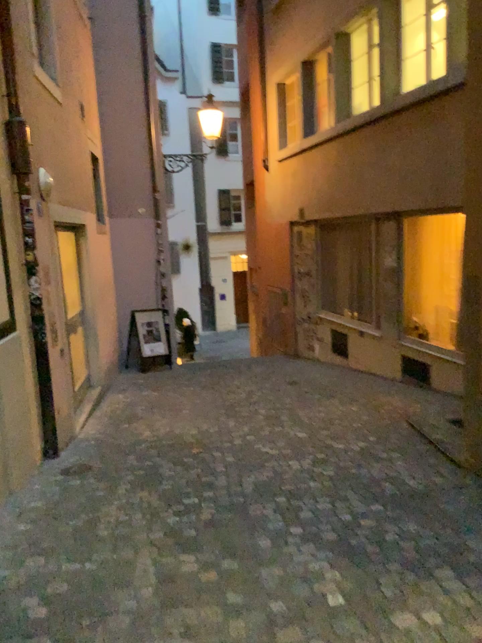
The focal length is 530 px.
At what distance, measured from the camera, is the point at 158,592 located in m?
2.36

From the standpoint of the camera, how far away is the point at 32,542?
9.51 feet

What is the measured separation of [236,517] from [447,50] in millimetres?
3234

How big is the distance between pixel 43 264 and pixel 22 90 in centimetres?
142

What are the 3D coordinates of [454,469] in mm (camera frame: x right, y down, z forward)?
(1507, 1091, 3760)

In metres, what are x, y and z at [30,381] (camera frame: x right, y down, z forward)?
(-1.64, 0.53, 4.18)

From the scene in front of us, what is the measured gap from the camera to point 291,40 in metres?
3.26

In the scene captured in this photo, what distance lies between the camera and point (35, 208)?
14.6 ft

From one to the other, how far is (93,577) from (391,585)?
137cm

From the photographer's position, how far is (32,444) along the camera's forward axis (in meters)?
4.08

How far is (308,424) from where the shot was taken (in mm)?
4902

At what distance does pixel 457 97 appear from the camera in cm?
370

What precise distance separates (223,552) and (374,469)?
1.50 metres

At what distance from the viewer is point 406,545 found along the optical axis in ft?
9.22

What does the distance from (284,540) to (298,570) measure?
0.32 meters

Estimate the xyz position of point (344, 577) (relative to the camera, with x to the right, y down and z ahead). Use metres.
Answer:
(0.48, 1.22, 2.49)

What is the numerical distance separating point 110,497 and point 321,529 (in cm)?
144

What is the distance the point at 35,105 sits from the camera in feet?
15.8
